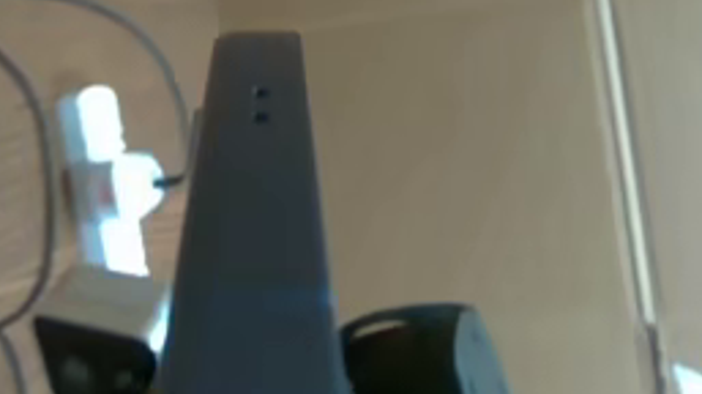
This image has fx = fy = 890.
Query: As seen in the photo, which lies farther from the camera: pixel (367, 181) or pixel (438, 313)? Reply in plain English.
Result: My answer is pixel (367, 181).
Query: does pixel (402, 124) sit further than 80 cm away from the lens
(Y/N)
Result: Y
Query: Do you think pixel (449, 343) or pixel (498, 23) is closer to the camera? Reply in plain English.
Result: Pixel (449, 343), by the look of it.
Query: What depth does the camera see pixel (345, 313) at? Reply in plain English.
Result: I'd estimate 108.7 cm.
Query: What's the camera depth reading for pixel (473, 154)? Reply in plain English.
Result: Around 102.5 cm.
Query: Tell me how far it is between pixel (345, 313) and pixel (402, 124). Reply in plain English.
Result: About 23.7 cm, straight-line.
